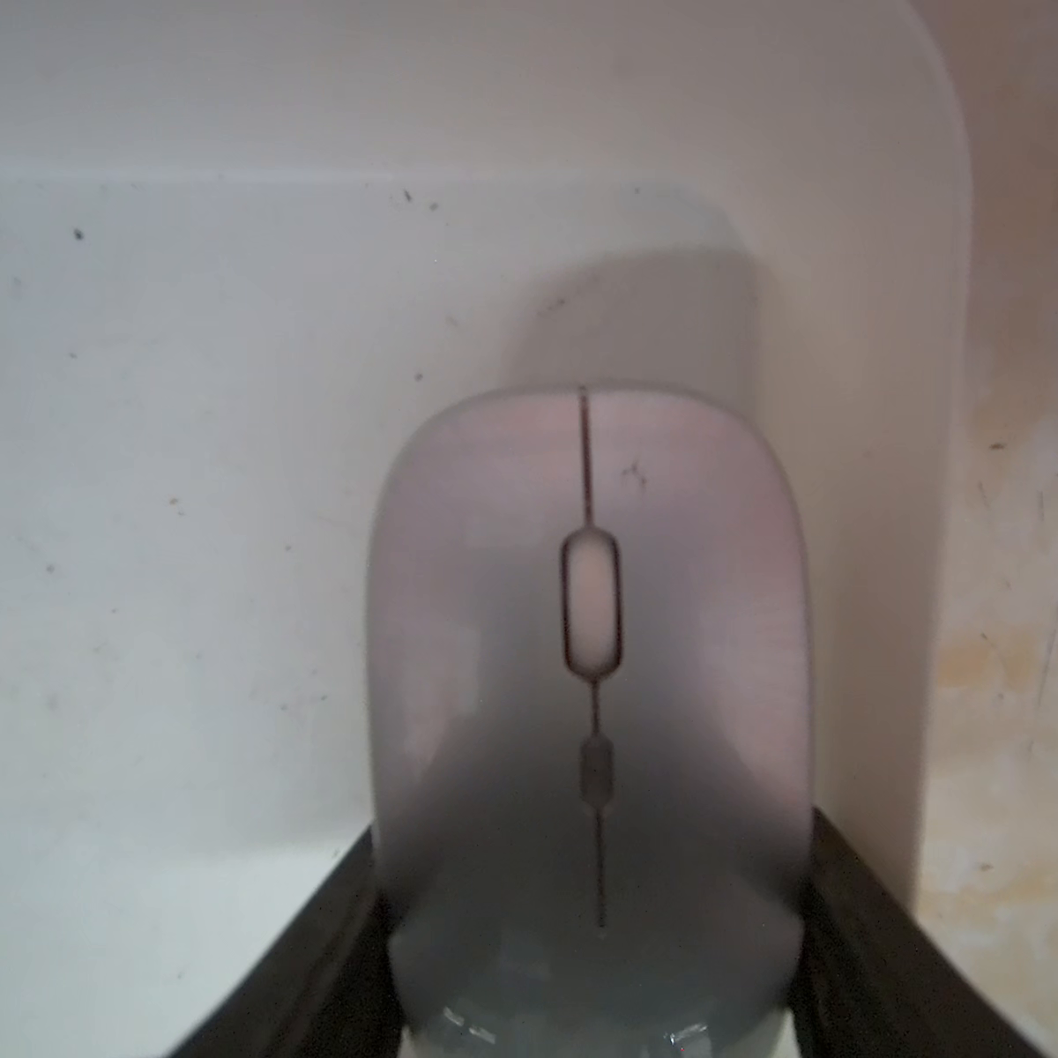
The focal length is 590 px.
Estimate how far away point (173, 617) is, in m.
0.098
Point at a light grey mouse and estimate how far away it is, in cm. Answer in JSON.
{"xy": [588, 604], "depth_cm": 6.9}
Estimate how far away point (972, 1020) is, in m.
0.052
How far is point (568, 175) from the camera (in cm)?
9.5
